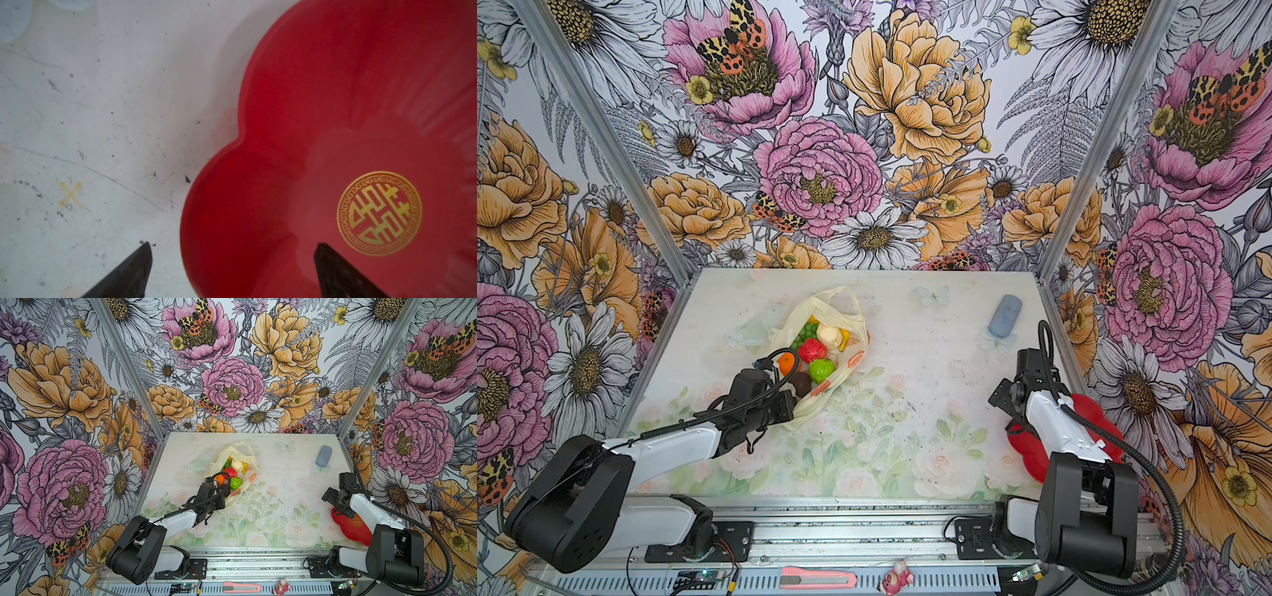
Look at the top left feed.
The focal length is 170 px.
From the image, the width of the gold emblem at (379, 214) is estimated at 61 mm.
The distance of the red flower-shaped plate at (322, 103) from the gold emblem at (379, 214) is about 89 mm.
